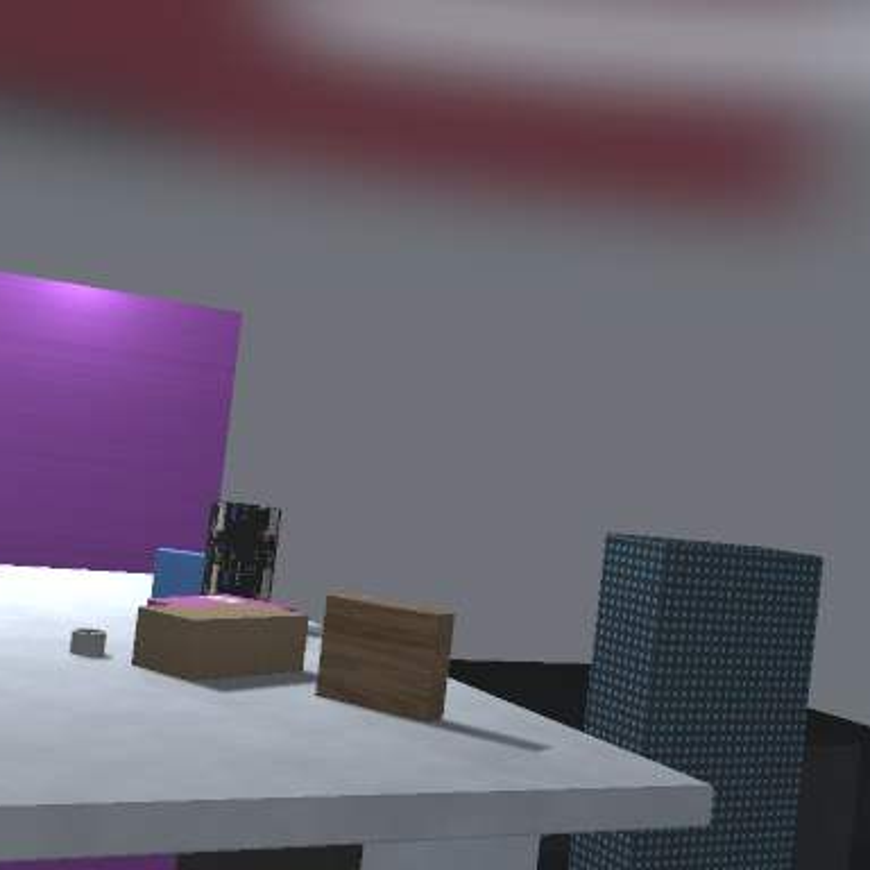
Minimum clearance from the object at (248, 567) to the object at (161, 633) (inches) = 8.1
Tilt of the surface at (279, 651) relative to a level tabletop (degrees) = 90
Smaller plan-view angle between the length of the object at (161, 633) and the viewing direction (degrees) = 37
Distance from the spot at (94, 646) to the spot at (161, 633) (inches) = 3.3
